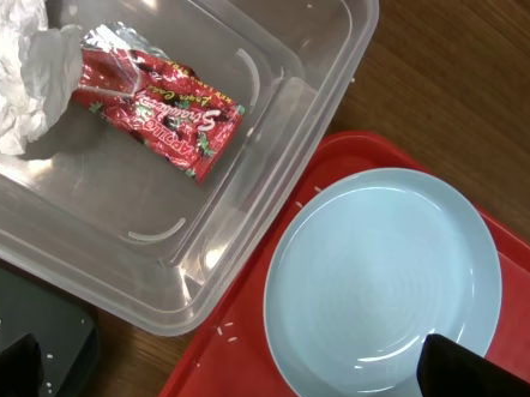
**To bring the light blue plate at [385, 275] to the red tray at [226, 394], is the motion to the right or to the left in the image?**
left

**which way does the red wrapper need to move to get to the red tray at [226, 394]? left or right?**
right

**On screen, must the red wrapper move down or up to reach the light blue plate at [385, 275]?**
down

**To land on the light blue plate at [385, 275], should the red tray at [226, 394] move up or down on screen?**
up

